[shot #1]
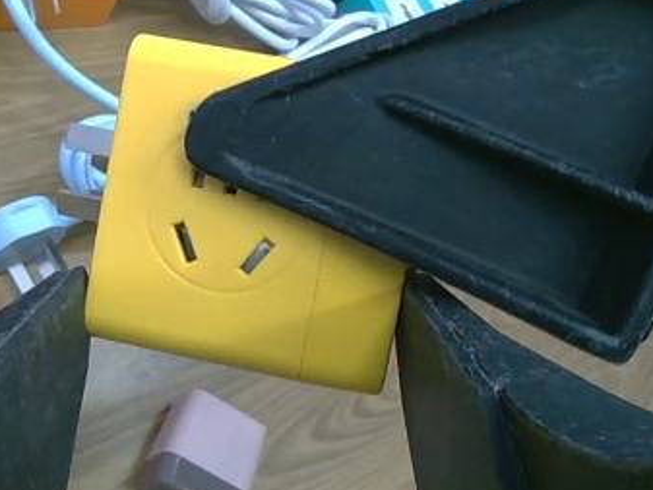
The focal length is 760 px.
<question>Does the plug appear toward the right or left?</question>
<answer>Left</answer>
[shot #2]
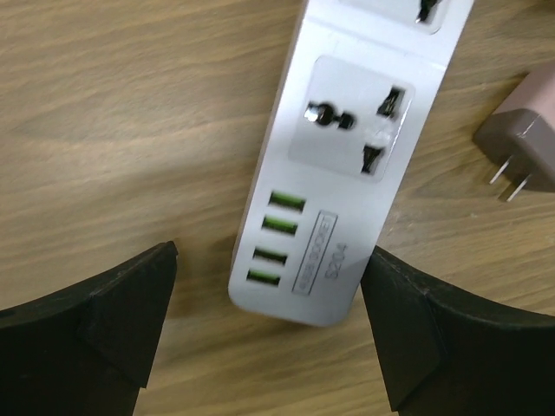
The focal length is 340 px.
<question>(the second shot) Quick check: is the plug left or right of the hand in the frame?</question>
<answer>Right</answer>
